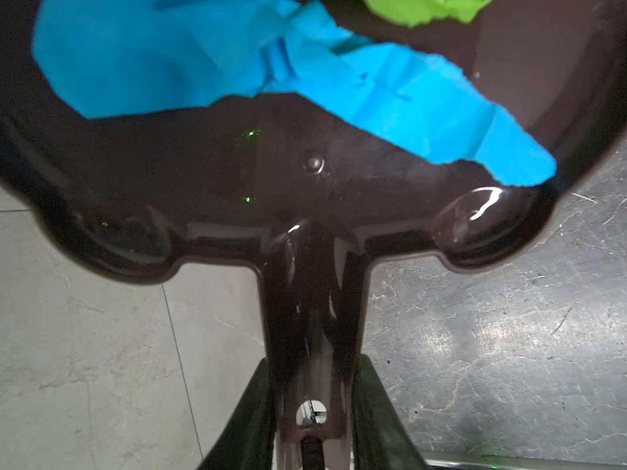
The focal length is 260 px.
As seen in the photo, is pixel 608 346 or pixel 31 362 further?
pixel 608 346

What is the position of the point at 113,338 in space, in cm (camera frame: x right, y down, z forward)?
(-21.0, 10.1, 28.1)

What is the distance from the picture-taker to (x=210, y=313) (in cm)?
39.6

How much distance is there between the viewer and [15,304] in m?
0.22

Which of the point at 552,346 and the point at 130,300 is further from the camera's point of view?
the point at 552,346

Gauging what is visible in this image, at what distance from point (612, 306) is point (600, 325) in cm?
2.5

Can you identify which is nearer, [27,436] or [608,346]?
[27,436]

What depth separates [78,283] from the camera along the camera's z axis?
0.26 m

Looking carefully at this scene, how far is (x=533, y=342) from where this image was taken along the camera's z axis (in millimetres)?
338

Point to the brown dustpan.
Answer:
(305, 183)

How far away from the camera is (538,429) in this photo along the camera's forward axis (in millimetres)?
349

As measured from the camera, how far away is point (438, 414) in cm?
39.7

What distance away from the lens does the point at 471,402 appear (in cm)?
37.7

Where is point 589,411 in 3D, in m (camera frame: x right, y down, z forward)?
(0.334, 0.200, 0.325)

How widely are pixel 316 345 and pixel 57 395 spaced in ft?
0.97

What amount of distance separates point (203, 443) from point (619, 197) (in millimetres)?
564

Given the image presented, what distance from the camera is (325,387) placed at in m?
0.07

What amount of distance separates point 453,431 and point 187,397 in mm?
373
